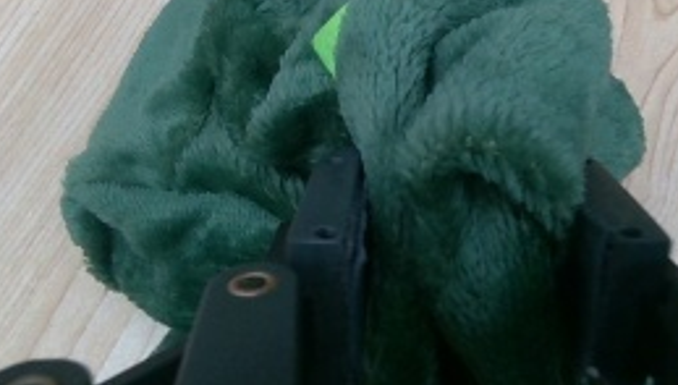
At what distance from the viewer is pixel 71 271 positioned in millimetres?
183

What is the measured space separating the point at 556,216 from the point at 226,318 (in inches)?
1.86

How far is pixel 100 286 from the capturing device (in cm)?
18.1

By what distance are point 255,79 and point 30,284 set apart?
0.338 ft

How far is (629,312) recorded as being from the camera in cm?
7.4

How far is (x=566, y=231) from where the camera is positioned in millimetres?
81

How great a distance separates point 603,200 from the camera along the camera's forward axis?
0.081 metres

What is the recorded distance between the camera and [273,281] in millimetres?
72

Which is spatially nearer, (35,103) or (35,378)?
(35,378)

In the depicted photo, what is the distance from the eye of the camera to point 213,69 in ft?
0.461

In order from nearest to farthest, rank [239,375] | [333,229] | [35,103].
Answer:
[239,375]
[333,229]
[35,103]

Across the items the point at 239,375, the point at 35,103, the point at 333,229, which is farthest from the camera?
the point at 35,103

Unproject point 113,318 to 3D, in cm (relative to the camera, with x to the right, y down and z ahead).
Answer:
(-6.7, 3.7, 18.0)

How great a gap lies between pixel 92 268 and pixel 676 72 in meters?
0.183

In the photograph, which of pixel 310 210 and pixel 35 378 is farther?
pixel 310 210

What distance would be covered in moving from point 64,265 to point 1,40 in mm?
79

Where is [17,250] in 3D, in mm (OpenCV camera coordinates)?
(-99, 17, 186)

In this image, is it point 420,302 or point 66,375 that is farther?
point 420,302

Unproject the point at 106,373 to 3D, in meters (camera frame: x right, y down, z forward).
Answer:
(-0.068, 0.053, 0.178)

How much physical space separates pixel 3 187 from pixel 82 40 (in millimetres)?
53

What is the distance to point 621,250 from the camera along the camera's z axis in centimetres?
7.1

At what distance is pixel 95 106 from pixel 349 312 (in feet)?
0.472

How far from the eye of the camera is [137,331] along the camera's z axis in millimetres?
178
